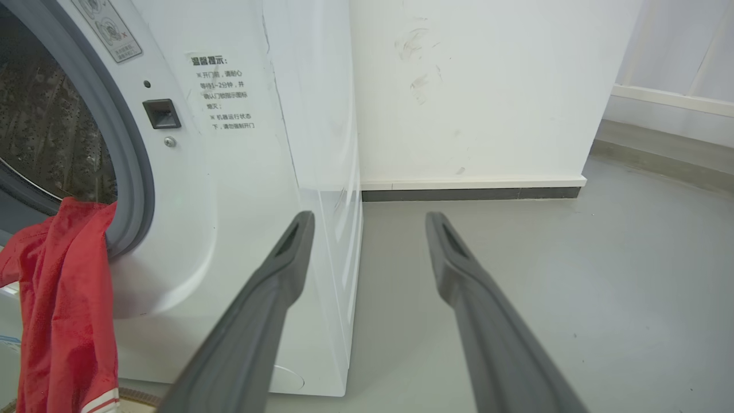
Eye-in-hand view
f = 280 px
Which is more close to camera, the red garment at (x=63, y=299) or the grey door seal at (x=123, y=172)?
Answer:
The grey door seal
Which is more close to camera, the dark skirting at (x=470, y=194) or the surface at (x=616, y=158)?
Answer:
The dark skirting at (x=470, y=194)
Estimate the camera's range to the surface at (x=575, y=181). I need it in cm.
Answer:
84.4 centimetres
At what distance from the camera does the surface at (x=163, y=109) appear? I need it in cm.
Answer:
21.2 centimetres
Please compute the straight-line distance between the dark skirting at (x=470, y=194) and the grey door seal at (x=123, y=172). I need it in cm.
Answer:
85.5 centimetres
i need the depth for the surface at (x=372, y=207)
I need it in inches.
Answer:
36.6 inches
